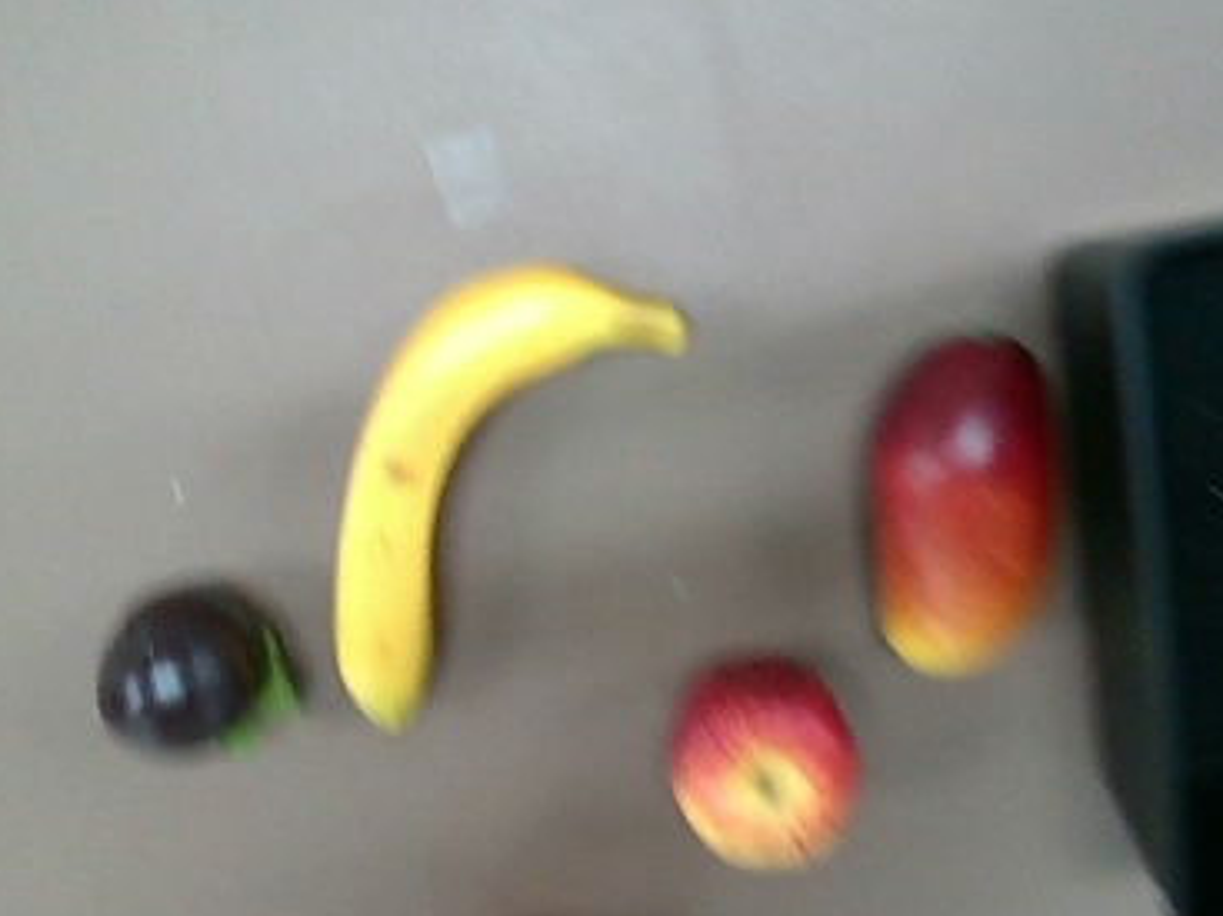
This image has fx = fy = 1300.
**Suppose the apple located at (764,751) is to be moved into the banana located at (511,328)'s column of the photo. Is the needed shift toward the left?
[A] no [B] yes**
[B]

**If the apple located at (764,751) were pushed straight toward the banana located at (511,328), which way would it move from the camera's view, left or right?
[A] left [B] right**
[A]

